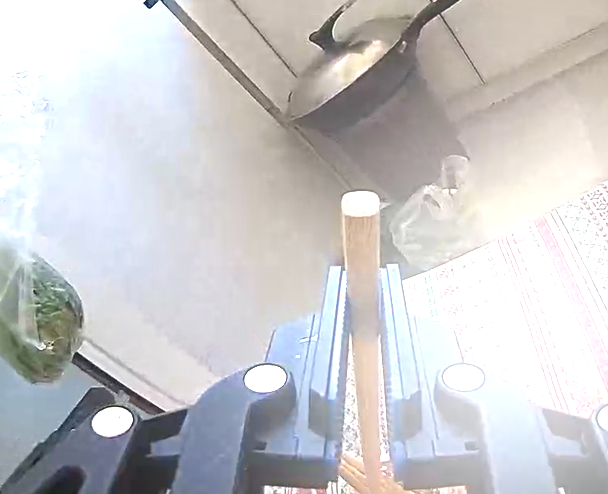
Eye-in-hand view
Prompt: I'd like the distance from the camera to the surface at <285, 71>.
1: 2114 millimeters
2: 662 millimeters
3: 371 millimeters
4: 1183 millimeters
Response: 4

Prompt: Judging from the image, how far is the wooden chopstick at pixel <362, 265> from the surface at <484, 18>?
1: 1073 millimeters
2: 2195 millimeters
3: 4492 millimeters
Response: 1

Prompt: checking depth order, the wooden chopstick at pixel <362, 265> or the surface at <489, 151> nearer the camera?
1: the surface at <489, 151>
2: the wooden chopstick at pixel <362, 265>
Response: 2

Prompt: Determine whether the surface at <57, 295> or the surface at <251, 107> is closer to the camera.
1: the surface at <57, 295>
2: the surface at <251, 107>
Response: 1

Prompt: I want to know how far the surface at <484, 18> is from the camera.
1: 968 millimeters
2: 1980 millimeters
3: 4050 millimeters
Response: 1

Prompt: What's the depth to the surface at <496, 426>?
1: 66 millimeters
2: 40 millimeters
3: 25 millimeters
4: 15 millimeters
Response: 1

